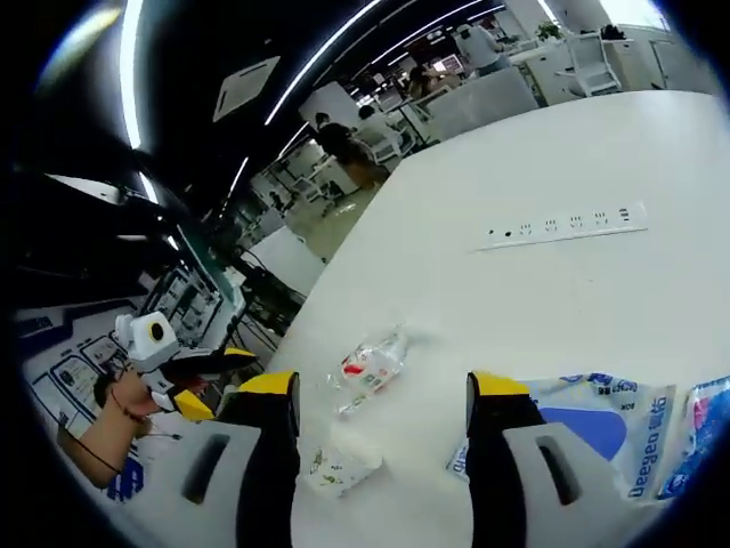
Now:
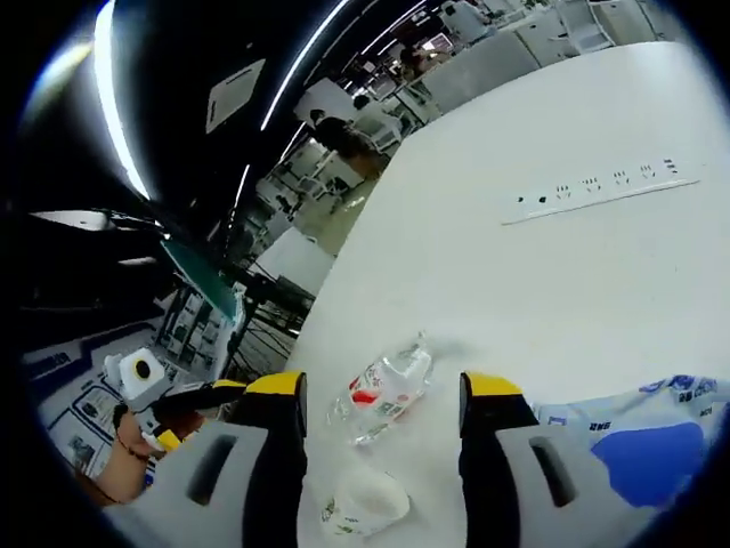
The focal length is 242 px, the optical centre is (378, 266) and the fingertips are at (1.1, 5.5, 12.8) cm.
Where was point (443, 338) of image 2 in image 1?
[416, 330]
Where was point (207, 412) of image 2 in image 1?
[212, 377]
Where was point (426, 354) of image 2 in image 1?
[402, 341]
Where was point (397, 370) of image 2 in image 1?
[381, 350]
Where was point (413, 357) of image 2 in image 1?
[392, 343]
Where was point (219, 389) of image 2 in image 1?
[229, 356]
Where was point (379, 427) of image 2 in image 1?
[361, 398]
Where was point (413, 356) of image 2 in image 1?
[392, 342]
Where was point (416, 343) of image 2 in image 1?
[395, 332]
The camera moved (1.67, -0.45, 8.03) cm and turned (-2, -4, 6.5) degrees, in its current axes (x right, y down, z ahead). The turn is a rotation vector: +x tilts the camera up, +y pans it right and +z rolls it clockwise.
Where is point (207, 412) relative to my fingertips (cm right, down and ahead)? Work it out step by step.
Match in image 1: (212, 377)
Lens distortion: too large to triangulate
Depth by eye ≈ 20.1 cm
Right of the camera ≈ -21.4 cm
Down from the camera ≈ 18.3 cm
Offset = (right, down, depth) - fingertips = (-21.4, 18.3, 20.1) - (1.1, 5.5, 12.8) = (-22.5, 12.8, 7.3) cm
Between the fingers? no
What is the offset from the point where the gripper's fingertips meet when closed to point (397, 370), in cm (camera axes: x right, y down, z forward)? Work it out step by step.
Match in image 1: (381, 350)
Lens distortion: too large to triangulate
Depth by eye ≈ 20.4 cm
Right of the camera ≈ 1.8 cm
Down from the camera ≈ 9.5 cm
Offset = (right, down, depth) - fingertips = (1.8, 9.5, 20.4) - (1.1, 5.5, 12.8) = (0.7, 4.0, 7.6) cm
Between the fingers? no
